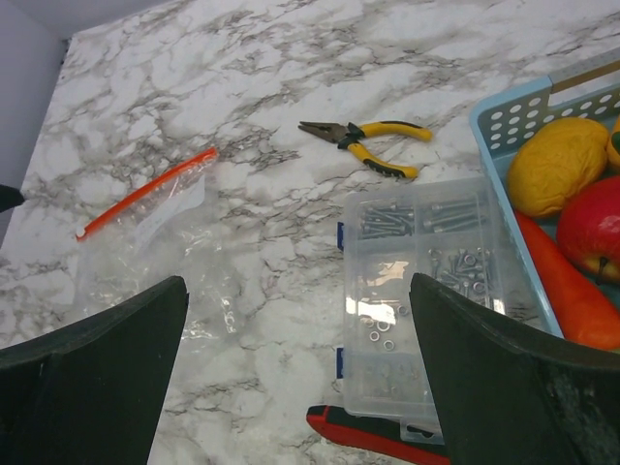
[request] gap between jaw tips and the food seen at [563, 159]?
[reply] Something like 26.4 centimetres.
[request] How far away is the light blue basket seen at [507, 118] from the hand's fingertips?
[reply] 26.6 centimetres.
